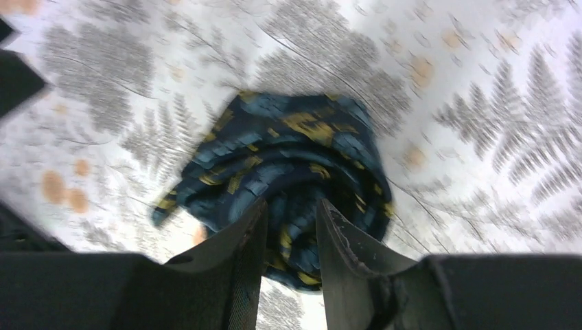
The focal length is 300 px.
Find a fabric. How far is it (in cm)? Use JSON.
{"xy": [285, 151], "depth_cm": 17.5}
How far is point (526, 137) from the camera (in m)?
0.187
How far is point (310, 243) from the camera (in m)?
0.175
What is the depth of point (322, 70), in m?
0.223
